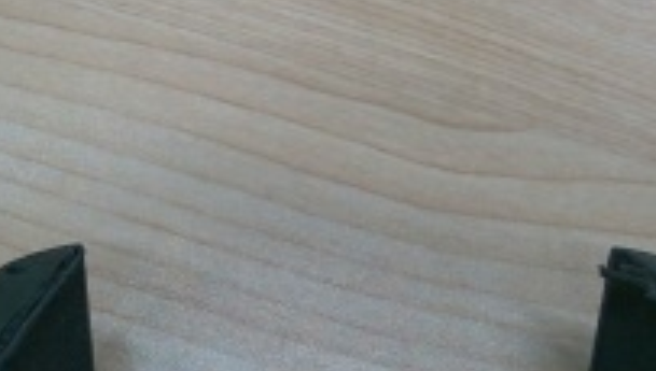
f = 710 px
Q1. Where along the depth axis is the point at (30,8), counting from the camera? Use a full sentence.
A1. Measured from the camera, the point at (30,8) is 5.6 inches away.

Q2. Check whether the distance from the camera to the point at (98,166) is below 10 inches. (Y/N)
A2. Y

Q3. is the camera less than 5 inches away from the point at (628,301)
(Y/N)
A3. Y

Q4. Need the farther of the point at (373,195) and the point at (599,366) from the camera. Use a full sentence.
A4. As for the point at (373,195) and the point at (599,366), the farther away is the point at (373,195).

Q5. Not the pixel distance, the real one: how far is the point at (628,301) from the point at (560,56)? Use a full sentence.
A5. From the point at (628,301) to the point at (560,56) it is 2.8 inches.

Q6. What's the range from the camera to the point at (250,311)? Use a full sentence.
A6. The distance between the lens and the point at (250,311) is 4.3 inches.

